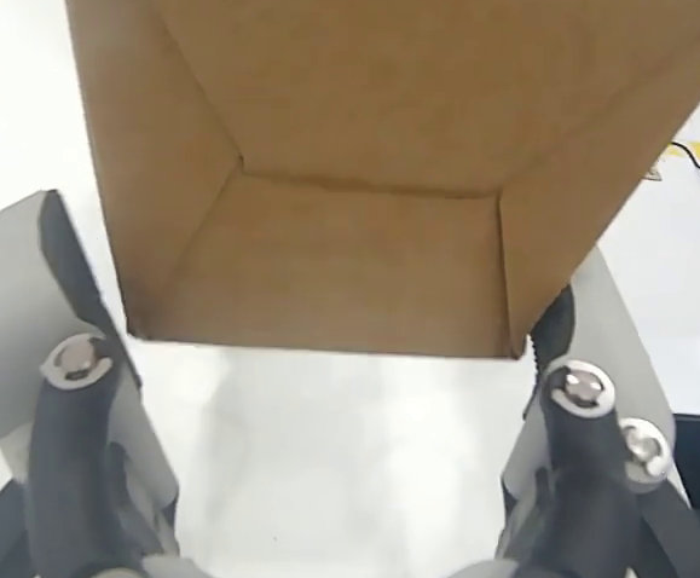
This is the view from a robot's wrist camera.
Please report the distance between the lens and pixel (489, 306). 105 mm
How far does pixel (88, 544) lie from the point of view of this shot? 68 mm
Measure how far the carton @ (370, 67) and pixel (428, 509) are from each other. 260 mm
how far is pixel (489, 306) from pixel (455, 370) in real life 248 mm
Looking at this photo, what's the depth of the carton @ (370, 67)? 66 mm
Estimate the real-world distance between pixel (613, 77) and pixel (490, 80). 15 mm
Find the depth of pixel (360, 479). 290 mm
